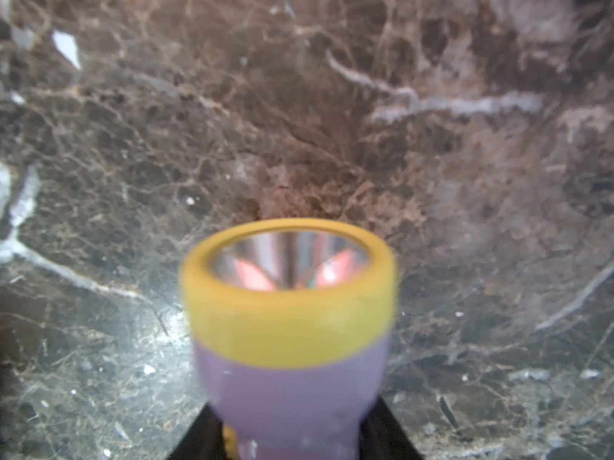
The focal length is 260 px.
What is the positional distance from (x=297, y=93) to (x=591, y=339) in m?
0.13

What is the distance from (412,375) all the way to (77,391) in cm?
12.7

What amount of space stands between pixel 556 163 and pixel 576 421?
9.8 cm

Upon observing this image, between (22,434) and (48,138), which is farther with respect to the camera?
(22,434)

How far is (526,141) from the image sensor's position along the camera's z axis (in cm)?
8.0

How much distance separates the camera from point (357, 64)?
72 mm

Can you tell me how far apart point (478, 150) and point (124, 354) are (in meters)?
0.13

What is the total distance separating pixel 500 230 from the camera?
0.09 metres

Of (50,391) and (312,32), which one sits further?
(50,391)

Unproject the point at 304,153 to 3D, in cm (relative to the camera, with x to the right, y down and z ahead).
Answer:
(-0.1, -2.1, 7.7)

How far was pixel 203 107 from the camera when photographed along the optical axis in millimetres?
72

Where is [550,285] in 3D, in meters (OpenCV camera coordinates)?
(0.082, 0.018, 0.092)

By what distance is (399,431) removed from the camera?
0.07 meters

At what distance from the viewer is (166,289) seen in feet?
0.28

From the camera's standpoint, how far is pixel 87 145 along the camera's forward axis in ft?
0.24

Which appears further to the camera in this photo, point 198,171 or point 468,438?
point 468,438

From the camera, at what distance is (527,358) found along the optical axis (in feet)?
0.32

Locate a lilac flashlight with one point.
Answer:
[290, 370]
